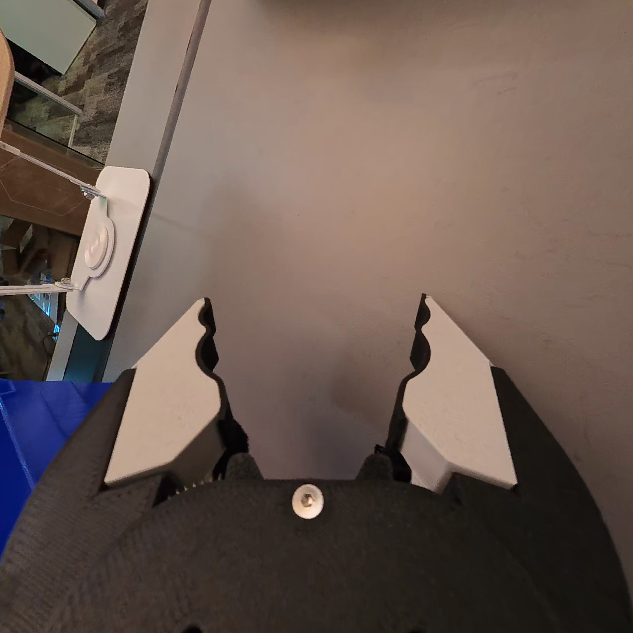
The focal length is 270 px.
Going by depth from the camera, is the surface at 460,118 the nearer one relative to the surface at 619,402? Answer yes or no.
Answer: no
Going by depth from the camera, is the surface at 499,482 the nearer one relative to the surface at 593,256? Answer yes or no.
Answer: yes
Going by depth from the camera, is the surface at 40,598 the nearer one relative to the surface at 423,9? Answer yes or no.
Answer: yes
